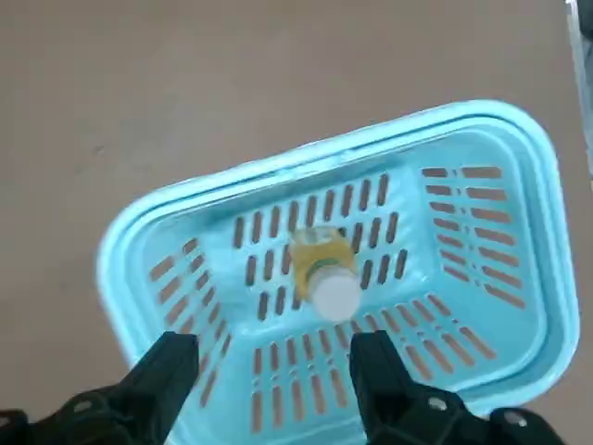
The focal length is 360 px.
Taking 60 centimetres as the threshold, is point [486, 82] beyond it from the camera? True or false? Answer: False
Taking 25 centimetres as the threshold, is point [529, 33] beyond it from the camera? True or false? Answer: True
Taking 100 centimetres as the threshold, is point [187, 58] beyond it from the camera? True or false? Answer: False
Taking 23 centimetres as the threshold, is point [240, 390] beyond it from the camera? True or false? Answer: True
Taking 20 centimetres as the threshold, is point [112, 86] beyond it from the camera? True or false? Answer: True
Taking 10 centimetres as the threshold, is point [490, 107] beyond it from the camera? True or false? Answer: True
